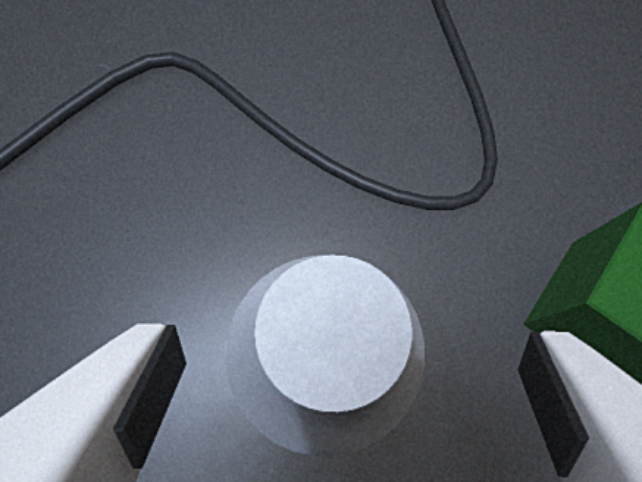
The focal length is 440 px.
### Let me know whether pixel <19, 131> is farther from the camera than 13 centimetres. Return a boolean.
true

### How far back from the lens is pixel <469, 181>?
Pixel <469, 181> sits about 23.2 centimetres away.

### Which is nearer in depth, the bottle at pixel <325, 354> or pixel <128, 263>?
Looks like the bottle at pixel <325, 354>.

